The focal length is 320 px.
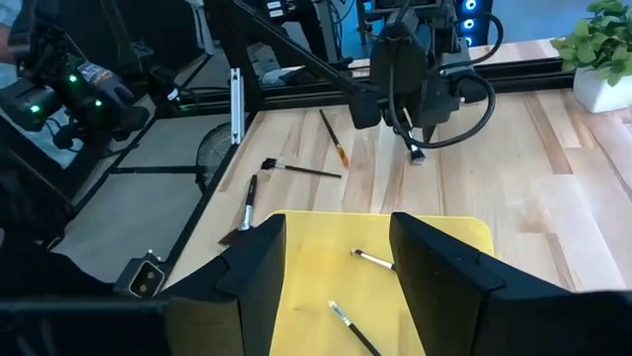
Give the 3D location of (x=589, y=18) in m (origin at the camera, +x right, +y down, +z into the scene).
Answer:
(0.384, -0.219, 0.445)

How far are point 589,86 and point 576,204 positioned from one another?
0.209 meters

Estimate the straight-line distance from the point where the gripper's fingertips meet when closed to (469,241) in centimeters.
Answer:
28.8

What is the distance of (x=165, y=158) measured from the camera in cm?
223.2

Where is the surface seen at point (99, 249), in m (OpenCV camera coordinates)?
(-1.180, 0.407, 1.746)

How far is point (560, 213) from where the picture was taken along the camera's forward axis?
1.275 ft

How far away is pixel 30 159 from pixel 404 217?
2.382 meters

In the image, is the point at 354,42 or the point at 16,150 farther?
the point at 354,42

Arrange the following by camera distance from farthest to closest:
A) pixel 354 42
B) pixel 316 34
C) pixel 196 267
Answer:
pixel 354 42 > pixel 316 34 > pixel 196 267

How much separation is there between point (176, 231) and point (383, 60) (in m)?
1.635

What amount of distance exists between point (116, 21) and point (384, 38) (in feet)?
1.912

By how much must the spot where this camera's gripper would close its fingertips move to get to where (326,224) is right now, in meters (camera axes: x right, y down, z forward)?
(0.004, 0.043, 0.292)

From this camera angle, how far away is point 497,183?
1.443ft

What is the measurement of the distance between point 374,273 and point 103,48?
306.1cm

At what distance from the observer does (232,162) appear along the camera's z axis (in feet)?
2.004

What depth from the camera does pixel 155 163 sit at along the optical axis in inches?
87.39

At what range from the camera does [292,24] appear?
68.39 inches

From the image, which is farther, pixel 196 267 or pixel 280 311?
pixel 196 267

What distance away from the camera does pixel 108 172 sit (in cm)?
227.5

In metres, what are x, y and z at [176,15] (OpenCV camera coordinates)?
(-1.272, -1.472, 2.935)

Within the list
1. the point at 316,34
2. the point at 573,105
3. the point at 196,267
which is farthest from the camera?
the point at 316,34

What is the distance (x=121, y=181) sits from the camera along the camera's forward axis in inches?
84.89

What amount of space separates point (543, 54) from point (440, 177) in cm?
36.1

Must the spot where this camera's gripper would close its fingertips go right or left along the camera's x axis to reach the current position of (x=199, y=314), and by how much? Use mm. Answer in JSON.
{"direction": "left", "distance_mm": 26}

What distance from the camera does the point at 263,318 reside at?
0.076 meters

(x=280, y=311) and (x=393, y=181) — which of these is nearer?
(x=280, y=311)

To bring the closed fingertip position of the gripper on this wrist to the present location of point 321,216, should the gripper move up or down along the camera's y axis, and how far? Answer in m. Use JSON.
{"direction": "down", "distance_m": 0.031}
